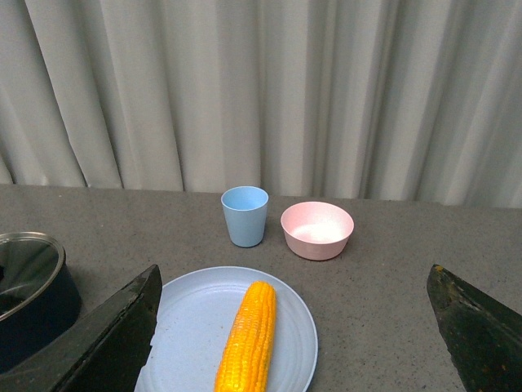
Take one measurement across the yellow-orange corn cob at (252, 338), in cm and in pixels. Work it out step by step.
Actual size ≈ 4.8 cm
Edge pixels: (229, 335), (273, 342)
Size in the image = √((273 − 229)² + (342 − 335)²) = 45 px
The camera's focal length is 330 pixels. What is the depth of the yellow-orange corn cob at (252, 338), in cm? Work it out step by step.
Distance from the camera = focal length × actual size / size in the image = 330 × 4.8 / 45 = 35.2 cm
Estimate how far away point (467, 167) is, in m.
0.629
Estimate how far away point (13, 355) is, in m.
0.352
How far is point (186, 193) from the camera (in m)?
0.713
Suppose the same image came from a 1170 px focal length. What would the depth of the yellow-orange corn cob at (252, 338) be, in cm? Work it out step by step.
Distance from the camera = focal length × actual size / size in the image = 1170 × 4.8 / 45 = 124.8 cm
